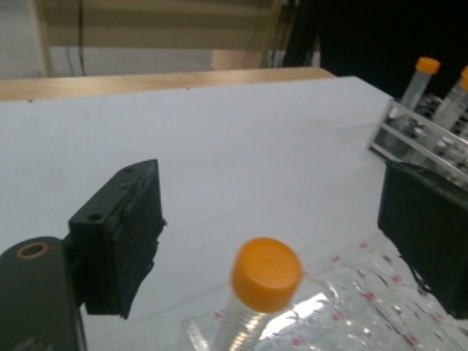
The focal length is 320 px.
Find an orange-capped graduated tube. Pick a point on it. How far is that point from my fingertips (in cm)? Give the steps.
Where the fingertips would meet: pixel (266, 181), depth: about 11.2 cm
Orange-capped graduated tube: pixel (266, 265), depth: about 9.6 cm
Forward = object depth - fingertip depth = 9.6 - 11.2 = -1.6 cm
Right of the fingertips: about -0.1 cm
Down from the fingertips: about 2.5 cm
Total distance = sqrt(forward^2 + right^2 + down^2) = sqrt((-1.6)^2 + (-0.1)^2 + 2.5^2) = 3.0 cm
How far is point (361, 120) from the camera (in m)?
0.505
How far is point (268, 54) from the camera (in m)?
1.924
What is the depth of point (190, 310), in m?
0.207
